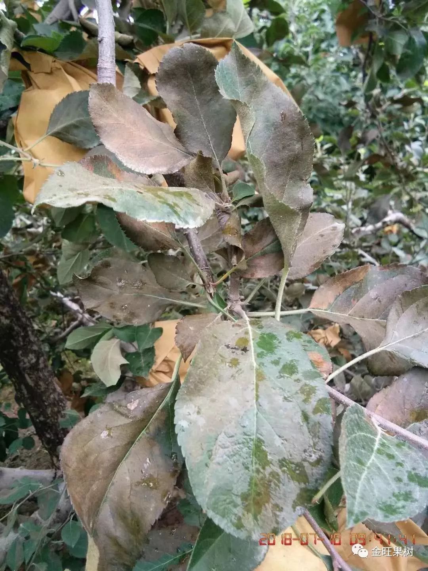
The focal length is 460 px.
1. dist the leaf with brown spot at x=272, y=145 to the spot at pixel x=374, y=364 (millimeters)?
96 mm.
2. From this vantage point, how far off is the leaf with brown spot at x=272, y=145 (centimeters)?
15.9 cm.
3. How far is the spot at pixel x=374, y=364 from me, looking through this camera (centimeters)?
18.5 cm.
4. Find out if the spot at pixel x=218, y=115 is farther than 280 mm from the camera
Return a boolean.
False
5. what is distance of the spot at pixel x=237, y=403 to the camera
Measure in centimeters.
13.3 cm.
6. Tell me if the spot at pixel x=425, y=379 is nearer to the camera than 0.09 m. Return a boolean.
False
